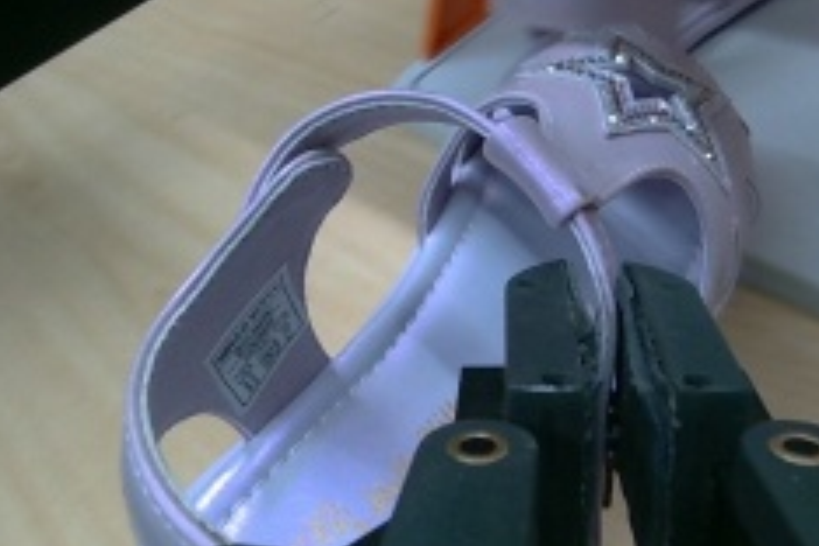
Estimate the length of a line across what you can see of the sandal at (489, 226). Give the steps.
True span ≈ 13.3 cm
Endpoints: (124, 462), (713, 83)
Span in the image = √((713 - 124)² + (462 - 83)²) = 700 px
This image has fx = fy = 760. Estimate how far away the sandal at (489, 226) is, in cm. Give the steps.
Distance = focal length × true span / span in the image = 760 × 13.3 / 700 = 14.4 cm
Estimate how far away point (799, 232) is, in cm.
22.0
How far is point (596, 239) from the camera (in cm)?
10.9
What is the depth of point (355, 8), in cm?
41.7
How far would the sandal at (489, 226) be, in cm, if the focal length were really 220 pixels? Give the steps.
Distance = focal length × true span / span in the image = 220 × 13.3 / 700 = 4.2 cm
